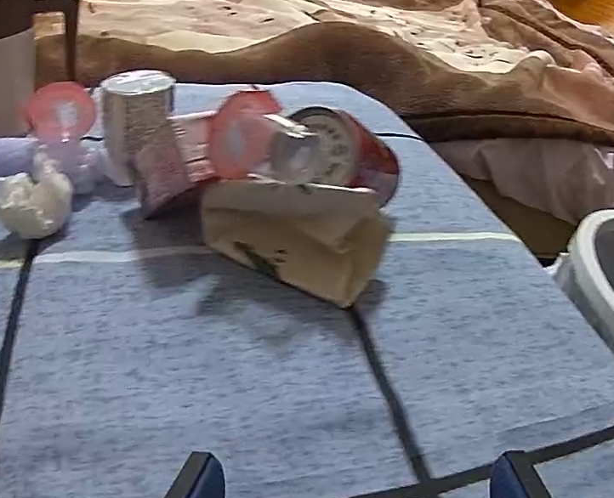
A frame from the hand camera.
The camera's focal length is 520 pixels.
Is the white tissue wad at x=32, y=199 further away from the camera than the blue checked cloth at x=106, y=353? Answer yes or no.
Yes
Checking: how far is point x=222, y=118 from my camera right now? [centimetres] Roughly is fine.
Around 23 centimetres
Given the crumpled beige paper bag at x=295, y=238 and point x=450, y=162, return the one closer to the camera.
The crumpled beige paper bag at x=295, y=238
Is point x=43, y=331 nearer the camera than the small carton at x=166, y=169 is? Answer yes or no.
Yes
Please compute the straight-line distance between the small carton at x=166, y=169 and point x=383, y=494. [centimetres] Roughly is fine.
Around 18 centimetres
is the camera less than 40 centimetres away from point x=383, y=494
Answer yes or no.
Yes
